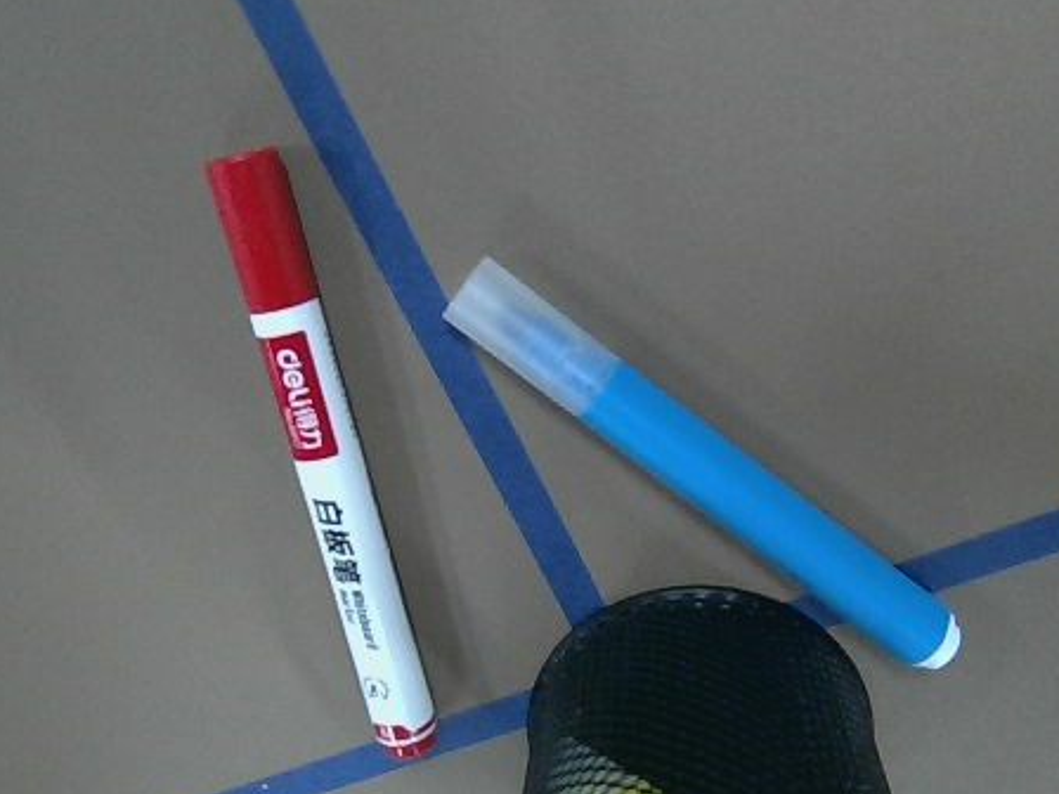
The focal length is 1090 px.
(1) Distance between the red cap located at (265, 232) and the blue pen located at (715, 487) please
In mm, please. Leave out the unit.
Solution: 106
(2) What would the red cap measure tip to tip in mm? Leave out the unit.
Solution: 30
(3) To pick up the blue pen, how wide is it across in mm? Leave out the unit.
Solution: 15
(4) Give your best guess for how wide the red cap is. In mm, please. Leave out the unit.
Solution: 15
